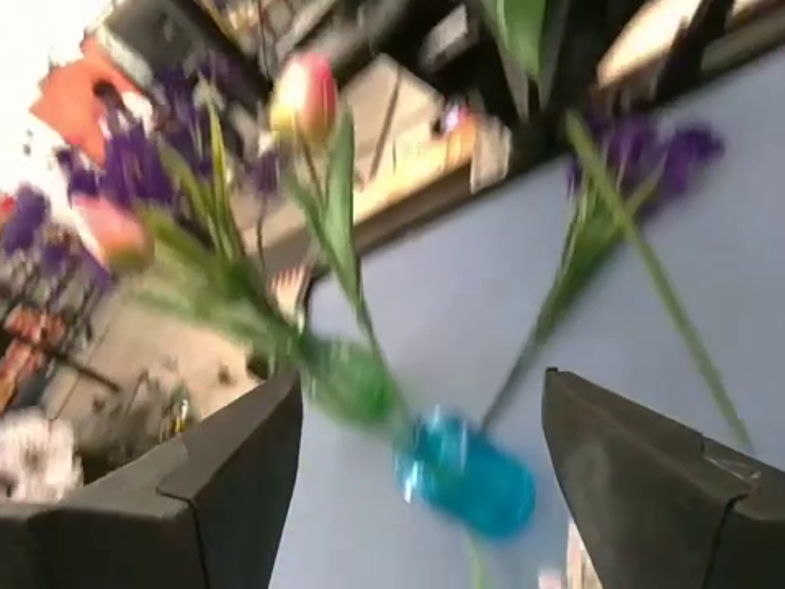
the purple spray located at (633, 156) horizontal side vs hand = right
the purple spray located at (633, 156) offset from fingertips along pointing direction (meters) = 0.359
